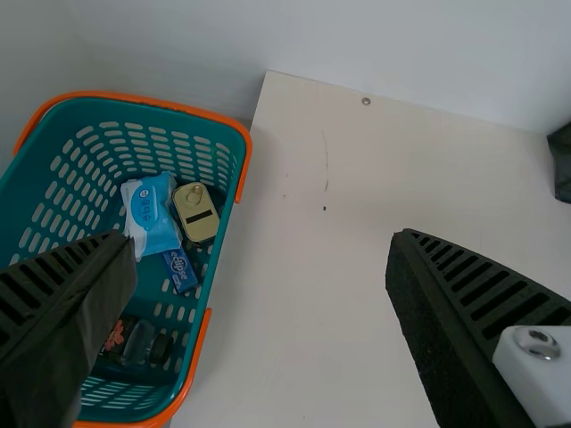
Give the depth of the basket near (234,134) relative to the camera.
Approximately 18.4 in.

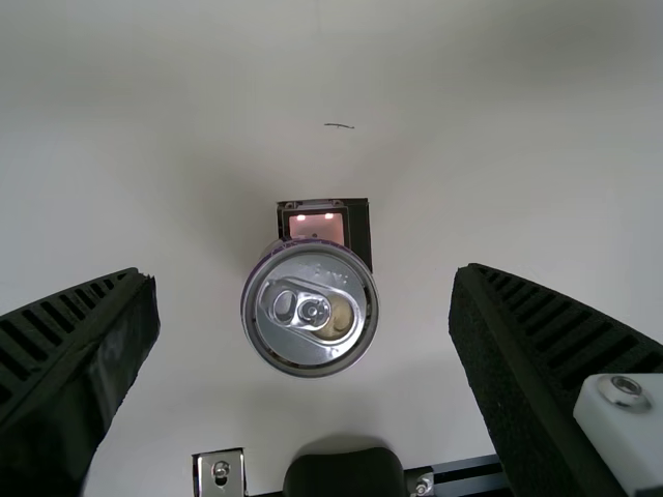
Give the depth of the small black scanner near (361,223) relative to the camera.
Approximately 12.5 in.

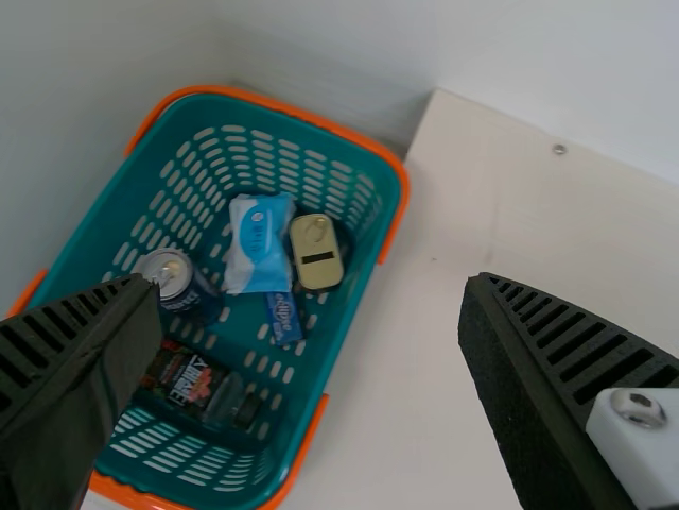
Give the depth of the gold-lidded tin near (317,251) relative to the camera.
Approximately 21.3 in.

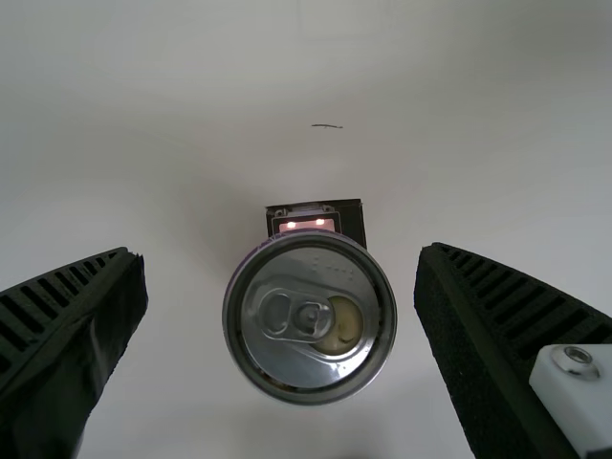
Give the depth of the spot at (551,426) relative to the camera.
Approximately 2.3 in.

